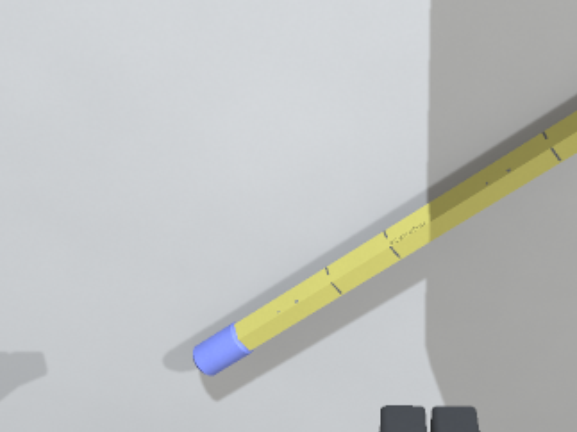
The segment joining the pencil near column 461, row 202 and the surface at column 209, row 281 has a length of 6 cm.
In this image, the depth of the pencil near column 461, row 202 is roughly 20 cm.
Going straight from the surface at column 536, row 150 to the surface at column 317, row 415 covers 9 cm.
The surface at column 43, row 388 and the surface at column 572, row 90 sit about 15 cm from each other.
